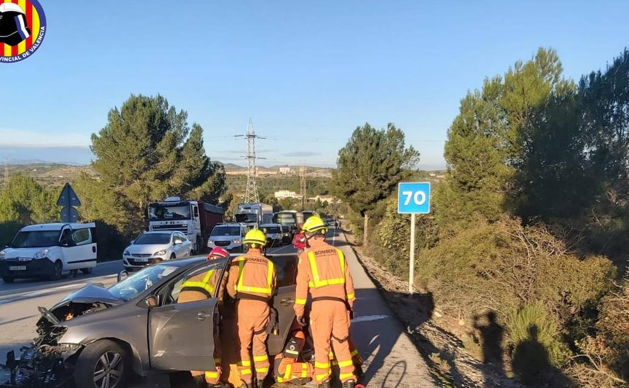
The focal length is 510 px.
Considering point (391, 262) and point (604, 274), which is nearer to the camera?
point (604, 274)

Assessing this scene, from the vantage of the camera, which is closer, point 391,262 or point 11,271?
point 11,271

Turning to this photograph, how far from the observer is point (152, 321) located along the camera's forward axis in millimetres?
5662

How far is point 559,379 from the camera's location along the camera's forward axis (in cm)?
888

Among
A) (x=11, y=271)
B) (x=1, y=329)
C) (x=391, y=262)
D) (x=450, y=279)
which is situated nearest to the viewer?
(x=1, y=329)

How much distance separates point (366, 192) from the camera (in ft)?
136

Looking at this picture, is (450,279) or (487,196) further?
(487,196)

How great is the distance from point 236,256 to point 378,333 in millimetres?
4069

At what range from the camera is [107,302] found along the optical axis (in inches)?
231

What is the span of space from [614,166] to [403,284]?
339 inches

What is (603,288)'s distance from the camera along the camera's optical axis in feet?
33.5

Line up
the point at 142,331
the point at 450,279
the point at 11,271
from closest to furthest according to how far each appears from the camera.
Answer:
the point at 142,331 → the point at 450,279 → the point at 11,271

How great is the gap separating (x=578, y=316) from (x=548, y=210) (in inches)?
269

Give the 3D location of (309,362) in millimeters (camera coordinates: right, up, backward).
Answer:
(-59, -2074, -6305)

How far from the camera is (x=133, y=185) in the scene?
3847 centimetres

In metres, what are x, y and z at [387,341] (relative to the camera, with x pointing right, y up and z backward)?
(1.25, -2.52, -8.72)

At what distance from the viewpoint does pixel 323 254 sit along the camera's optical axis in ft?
18.1

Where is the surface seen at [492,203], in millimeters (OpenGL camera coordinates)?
(6967, -373, -20099)

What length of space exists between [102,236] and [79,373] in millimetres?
26671

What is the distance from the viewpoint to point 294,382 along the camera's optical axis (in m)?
6.22

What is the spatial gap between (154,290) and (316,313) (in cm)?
191

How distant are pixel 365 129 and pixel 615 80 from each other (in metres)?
24.6

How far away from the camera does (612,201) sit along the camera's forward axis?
54.4 feet
